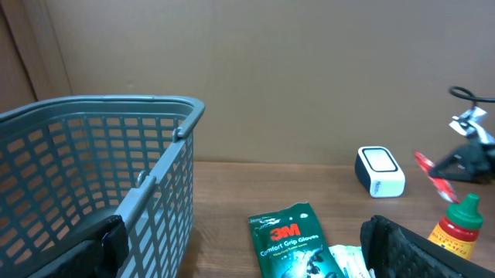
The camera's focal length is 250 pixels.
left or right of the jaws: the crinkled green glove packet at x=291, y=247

right

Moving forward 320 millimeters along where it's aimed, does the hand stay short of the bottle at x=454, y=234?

nope

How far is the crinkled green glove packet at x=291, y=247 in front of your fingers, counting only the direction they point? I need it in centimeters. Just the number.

24.9

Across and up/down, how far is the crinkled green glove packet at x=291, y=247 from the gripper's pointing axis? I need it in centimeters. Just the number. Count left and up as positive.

(-7.8, -30.2)

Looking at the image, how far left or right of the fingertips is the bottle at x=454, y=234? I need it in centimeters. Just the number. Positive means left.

-28.1

